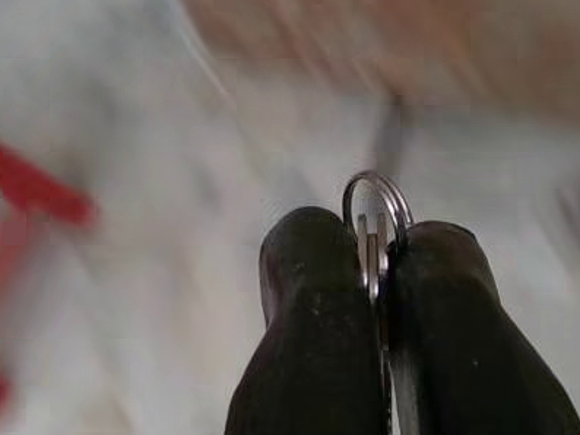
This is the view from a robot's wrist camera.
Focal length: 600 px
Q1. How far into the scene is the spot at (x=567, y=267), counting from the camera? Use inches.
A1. Around 28.6 inches.

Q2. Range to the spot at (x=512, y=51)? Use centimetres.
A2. Its depth is about 46.3 centimetres.

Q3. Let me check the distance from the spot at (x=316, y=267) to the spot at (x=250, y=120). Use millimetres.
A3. Somewhere around 863 millimetres.

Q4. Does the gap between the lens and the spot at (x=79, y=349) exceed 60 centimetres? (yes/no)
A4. Yes

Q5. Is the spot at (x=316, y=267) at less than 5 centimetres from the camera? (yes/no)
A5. No

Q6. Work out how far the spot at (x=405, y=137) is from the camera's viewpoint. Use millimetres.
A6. It's about 848 millimetres away.

